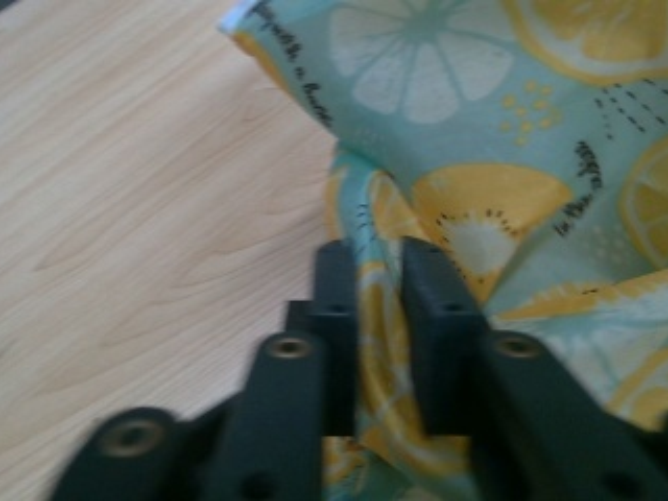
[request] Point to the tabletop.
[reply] (76, 241)
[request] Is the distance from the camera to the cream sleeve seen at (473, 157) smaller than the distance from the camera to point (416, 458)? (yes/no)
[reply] I don't see a cream sleeve.
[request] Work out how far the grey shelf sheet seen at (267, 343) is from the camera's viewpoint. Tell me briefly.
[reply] I don't see any grey shelf sheet in this image.
